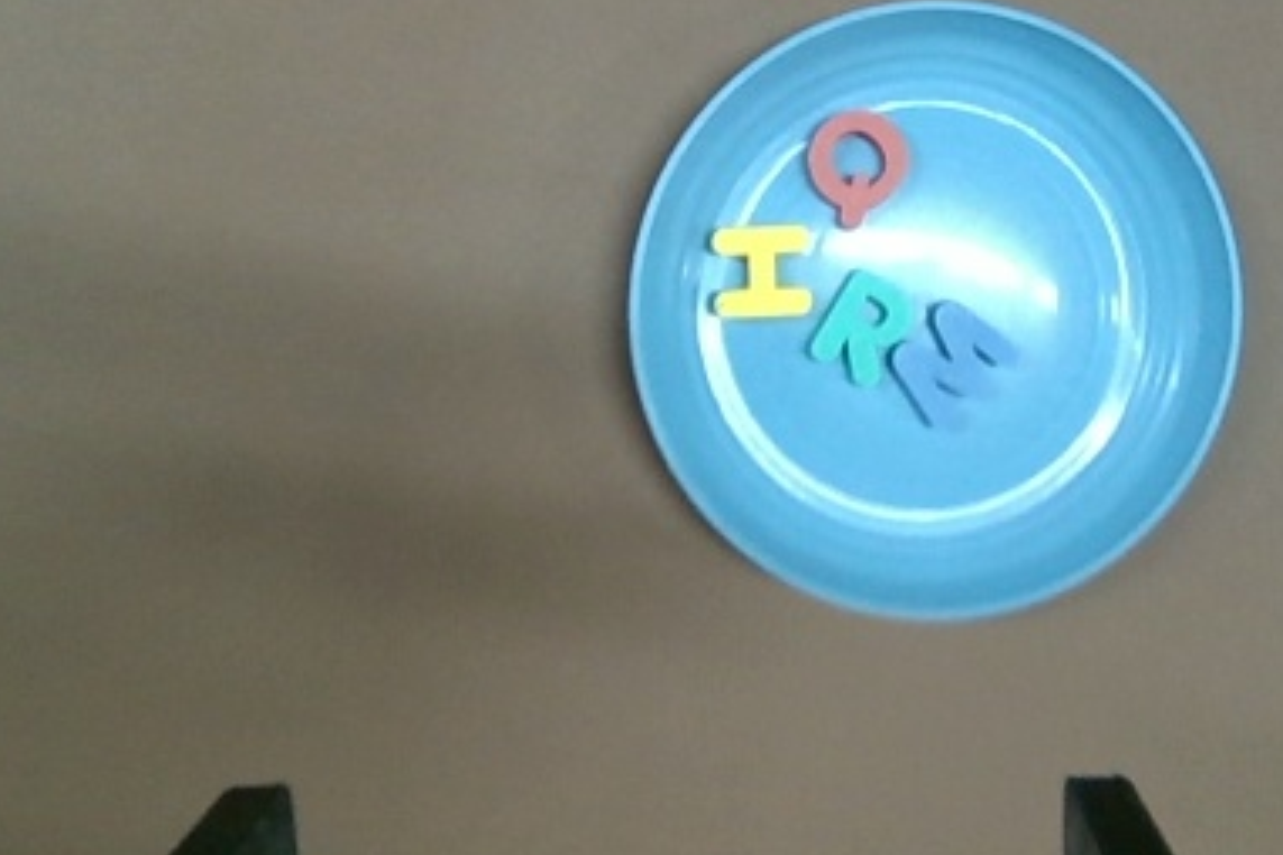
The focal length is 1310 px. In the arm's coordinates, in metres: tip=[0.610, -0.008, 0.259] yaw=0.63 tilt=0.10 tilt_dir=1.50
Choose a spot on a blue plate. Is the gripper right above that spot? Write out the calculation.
Blue plate: at (937, 297)
Where the gripper would land: (675, 484)
Gap right in the image: about 0.087 m
Gap up in the image: about 0.057 m
Image right, in the arm's axes = (cos(yaw), sin(yaw)) = (cos(0.63), sin(0.63)) = (0.808, 0.589)
Image up, in the arm's axes = (-sin(yaw), cos(yaw)) = (-0.589, 0.808)
Move = gap right * image right + gap up * image up = 0.087 * (0.808, 0.589) + 0.057 * (-0.589, 0.808) = (0.037, 0.097) m
Goal = tip + move = (0.610, -0.008) + (0.037, 0.097) = (0.647, 0.089) m
Length of the move = sqrt(0.037^2 + 0.097^2) = 0.104 m
Lined up (within 0.02 m)? 0.104 >= 0.02, so no
